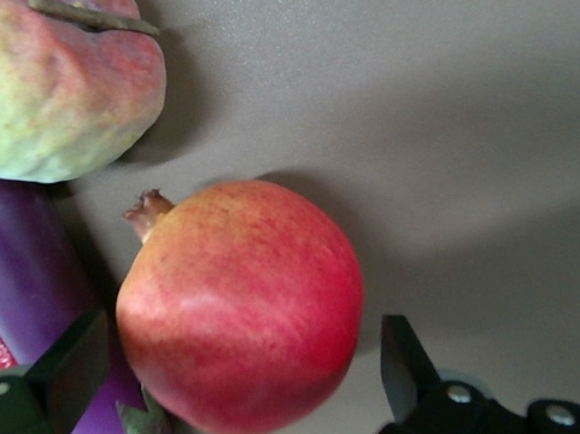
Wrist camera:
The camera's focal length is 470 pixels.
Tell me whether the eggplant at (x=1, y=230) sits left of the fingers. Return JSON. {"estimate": true}
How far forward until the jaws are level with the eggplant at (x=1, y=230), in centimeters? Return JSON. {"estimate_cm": 1.2}
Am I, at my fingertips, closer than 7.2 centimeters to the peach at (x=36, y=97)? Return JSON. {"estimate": false}
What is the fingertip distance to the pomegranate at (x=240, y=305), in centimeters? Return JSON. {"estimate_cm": 4.9}
